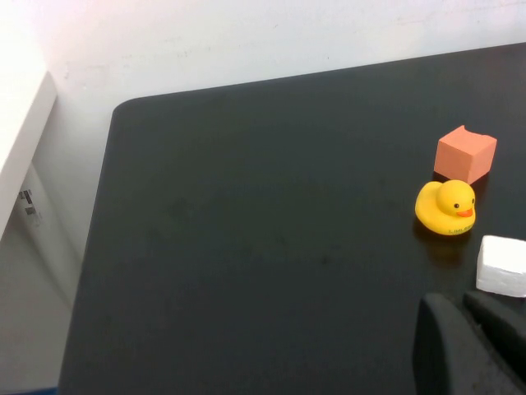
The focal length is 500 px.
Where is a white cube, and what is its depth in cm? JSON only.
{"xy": [501, 263], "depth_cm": 36.5}
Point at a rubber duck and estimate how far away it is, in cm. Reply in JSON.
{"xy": [445, 207], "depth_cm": 41.3}
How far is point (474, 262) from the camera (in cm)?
40.2
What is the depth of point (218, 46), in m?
0.643
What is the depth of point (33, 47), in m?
0.611
